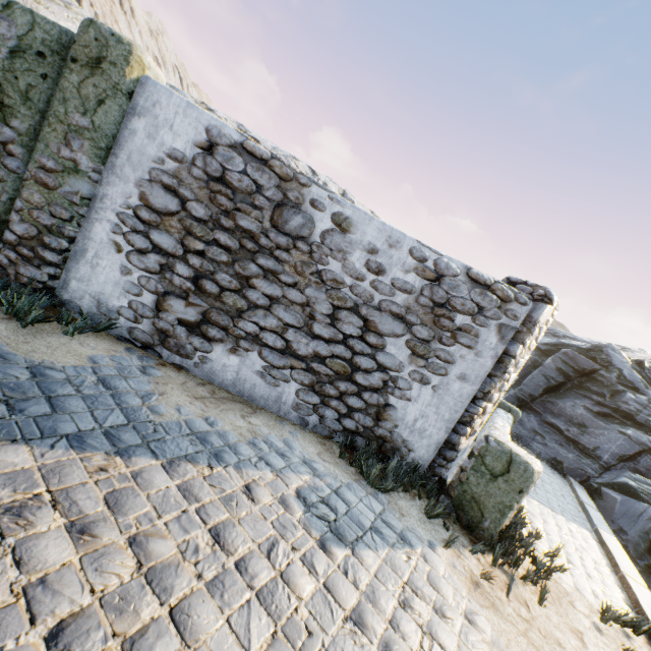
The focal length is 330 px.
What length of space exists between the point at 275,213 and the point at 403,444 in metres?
3.58

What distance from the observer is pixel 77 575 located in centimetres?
174

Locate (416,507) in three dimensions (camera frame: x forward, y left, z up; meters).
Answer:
(4.09, -1.14, -2.28)

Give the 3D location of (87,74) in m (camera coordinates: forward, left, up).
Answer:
(3.56, 2.60, 2.74)

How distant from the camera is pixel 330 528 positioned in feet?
9.83

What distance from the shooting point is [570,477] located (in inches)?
382

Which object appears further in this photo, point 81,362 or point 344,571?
point 81,362

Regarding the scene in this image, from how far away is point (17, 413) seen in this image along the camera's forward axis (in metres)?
2.46

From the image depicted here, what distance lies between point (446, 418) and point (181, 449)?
340cm

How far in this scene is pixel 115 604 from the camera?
5.60ft

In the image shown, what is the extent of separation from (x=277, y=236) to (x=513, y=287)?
328cm

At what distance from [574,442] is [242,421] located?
11.6m

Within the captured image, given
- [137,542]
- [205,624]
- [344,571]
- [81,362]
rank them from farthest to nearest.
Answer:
[81,362]
[344,571]
[137,542]
[205,624]

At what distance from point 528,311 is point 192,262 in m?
4.40

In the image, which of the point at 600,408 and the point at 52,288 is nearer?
the point at 52,288

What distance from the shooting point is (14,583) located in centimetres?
159

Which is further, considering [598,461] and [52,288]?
[598,461]

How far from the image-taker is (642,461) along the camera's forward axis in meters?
9.27

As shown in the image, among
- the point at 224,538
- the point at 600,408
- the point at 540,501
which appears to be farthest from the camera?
the point at 600,408

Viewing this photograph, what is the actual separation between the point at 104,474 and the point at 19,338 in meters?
1.96

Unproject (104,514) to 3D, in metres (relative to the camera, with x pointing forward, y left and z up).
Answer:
(2.10, 1.43, -1.22)

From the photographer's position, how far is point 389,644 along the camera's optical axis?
2258 millimetres

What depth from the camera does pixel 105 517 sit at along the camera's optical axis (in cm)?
209
